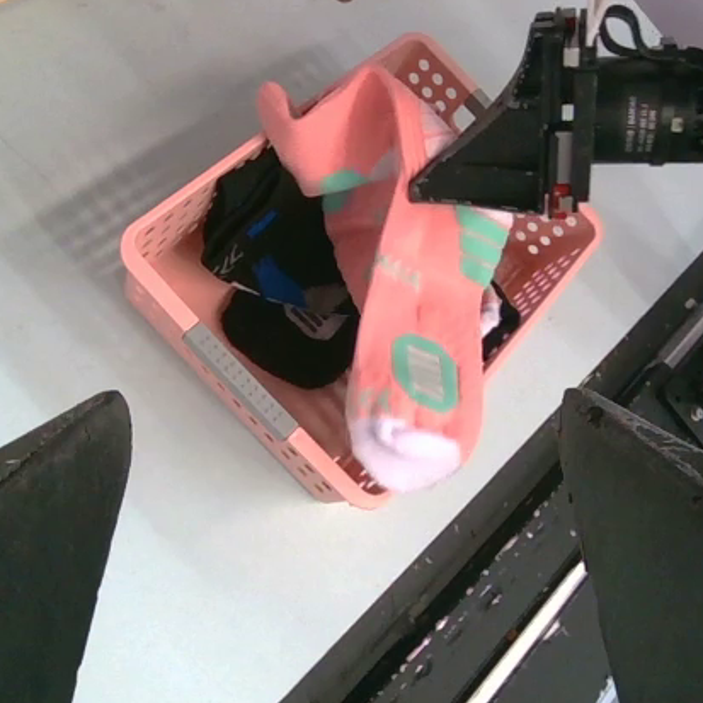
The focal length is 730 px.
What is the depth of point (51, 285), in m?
0.459
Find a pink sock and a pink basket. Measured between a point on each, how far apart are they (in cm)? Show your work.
Pink sock: at (419, 252), depth ~ 43.9 cm
Pink basket: at (285, 417), depth ~ 39.9 cm
Difference across the image ~ 12.1 cm
Depth difference = 43.9 - 39.9 = 4.0 cm
Distance = sqrt(difference across the image**2 + depth difference**2) = sqrt(12.1**2 + 4.0**2) = 12.7 cm
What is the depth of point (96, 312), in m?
0.464
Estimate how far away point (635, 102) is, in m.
0.366
